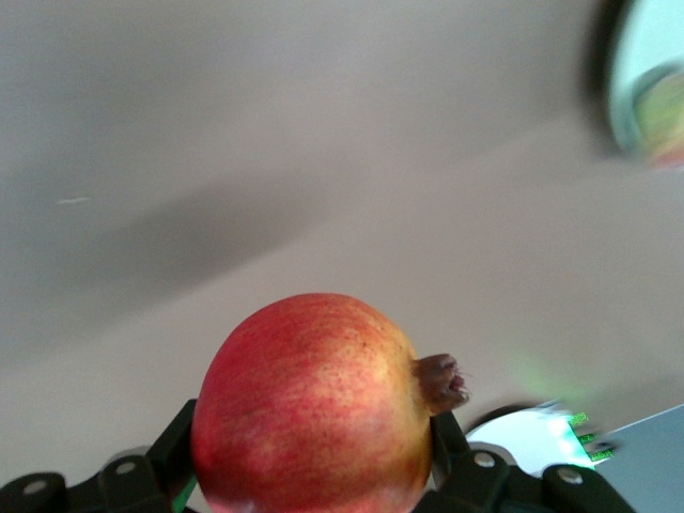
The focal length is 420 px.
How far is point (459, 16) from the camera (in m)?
0.252
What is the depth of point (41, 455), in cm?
43.0
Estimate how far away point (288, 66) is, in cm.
25.1
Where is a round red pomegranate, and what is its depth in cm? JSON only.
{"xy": [316, 401], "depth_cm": 11.1}
